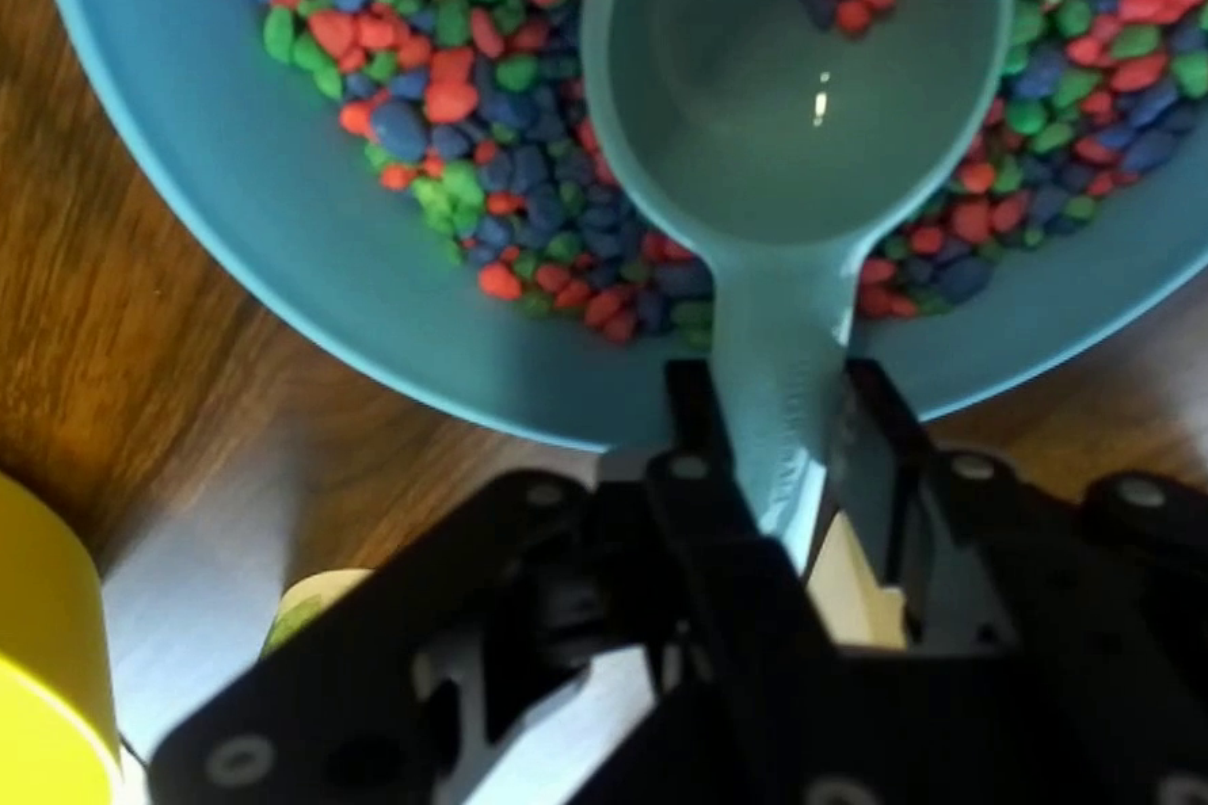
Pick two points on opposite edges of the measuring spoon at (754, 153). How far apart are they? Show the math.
Physical size ≈ 5.3 cm
Edges: (584, 84), (910, 217)
Size in pixels = sqrt((910 - 584)^2 + (217 - 84)^2) = 352 px
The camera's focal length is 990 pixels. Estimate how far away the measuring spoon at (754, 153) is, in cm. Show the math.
Distance = focal length * physical size / size in pixels = 990 * 5.3 / 352 = 14.9 cm
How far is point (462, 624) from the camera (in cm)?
9.8
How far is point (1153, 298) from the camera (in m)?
0.161
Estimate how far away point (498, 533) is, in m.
0.111
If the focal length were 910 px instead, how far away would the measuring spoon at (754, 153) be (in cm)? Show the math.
Distance = focal length * physical size / size in pixels = 910 * 5.3 / 352 = 13.7 cm
